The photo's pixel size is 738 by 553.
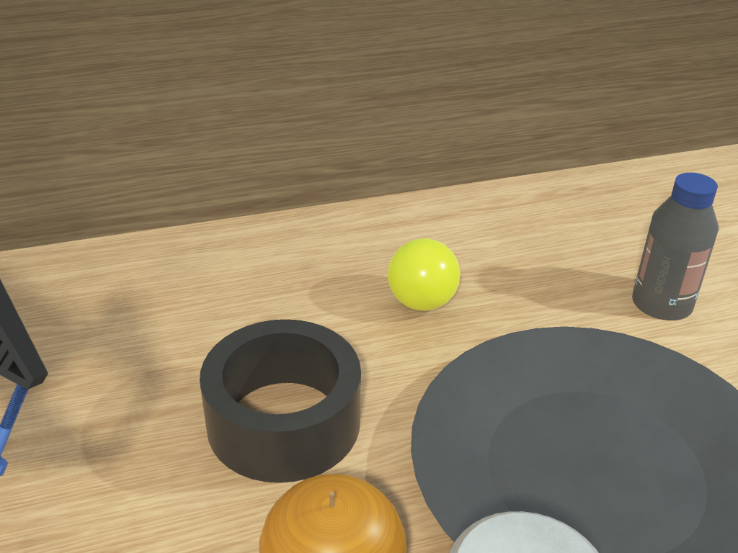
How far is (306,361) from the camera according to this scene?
24.38 inches

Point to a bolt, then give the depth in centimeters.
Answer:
(10, 420), 34.2 centimeters

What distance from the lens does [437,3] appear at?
3001mm

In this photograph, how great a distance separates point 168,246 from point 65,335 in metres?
0.131

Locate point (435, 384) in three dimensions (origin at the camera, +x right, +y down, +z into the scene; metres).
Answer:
(0.046, 0.075, 0.608)

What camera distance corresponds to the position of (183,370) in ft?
2.115

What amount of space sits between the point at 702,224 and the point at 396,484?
0.297m

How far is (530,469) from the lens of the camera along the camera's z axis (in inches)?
22.52

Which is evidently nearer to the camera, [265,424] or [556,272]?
[265,424]

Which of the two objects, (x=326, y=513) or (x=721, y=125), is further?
(x=721, y=125)

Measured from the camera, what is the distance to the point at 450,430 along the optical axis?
23.03 inches

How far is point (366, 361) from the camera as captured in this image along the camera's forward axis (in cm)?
65.6

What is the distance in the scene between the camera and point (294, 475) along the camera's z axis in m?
0.562

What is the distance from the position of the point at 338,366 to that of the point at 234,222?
26.1 cm

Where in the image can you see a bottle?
(677, 249)

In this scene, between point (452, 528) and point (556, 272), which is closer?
point (452, 528)

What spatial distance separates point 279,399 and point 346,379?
7.3cm

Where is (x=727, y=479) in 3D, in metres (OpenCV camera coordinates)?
(0.229, 0.129, 0.563)

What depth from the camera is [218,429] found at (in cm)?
55.7
